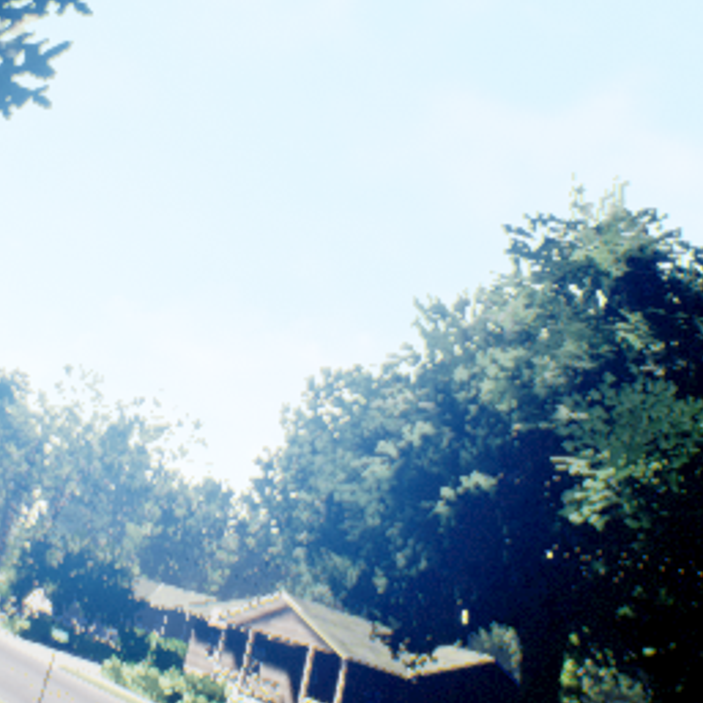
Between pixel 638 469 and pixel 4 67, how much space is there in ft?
80.7

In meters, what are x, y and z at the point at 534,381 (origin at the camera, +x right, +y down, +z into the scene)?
(6.66, 0.89, 36.20)

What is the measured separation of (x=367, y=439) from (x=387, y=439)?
150cm

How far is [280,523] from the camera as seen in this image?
42.0 metres

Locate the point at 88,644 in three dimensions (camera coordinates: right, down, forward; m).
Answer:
(-17.65, 19.25, 58.75)

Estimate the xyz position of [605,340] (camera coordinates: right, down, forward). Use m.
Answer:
(8.97, -0.68, 35.07)

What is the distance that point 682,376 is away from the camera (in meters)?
34.1

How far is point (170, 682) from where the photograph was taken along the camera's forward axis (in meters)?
42.0

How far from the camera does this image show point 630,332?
3278cm

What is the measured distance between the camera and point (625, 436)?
2911 cm

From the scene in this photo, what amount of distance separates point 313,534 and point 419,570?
18.8ft

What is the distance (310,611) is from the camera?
49573 mm

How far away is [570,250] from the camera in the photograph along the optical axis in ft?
124

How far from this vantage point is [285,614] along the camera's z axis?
5040 centimetres

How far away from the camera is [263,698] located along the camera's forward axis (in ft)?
180
